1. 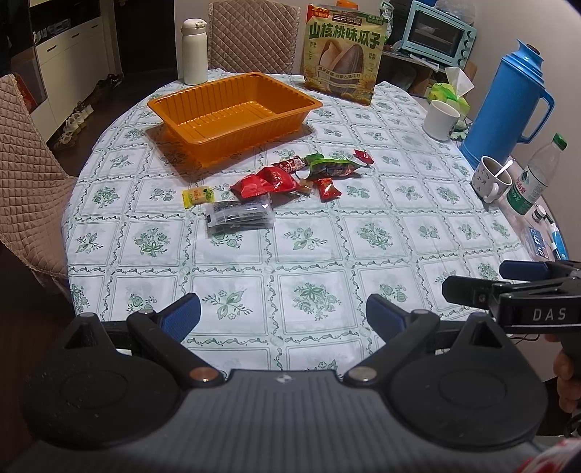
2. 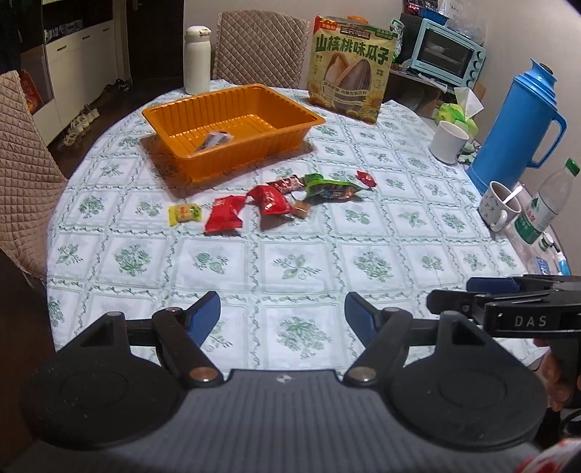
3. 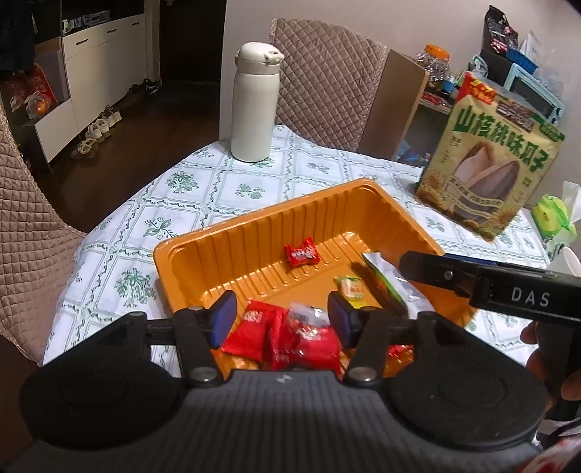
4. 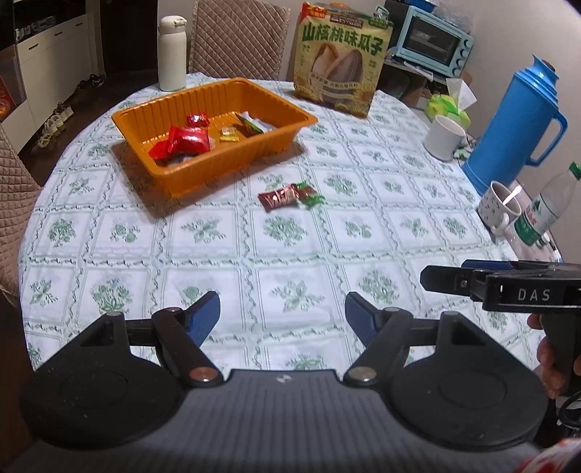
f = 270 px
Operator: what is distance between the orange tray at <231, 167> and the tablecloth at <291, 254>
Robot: 15.6 centimeters or so.
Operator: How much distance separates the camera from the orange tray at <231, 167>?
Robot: About 37.3 centimeters.
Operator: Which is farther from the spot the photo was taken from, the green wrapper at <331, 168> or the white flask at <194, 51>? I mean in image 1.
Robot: It's the white flask.
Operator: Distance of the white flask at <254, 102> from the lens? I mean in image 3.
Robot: About 35.2 centimeters from the camera.
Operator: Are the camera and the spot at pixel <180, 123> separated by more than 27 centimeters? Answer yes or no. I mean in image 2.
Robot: yes
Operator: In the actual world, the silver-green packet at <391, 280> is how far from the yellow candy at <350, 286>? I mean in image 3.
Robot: They're about 4.6 centimeters apart.
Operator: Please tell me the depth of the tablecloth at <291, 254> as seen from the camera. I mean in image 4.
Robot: Roughly 31.1 centimeters from the viewpoint.
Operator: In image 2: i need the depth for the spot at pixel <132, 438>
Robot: It's roughly 3.5 centimeters from the lens.
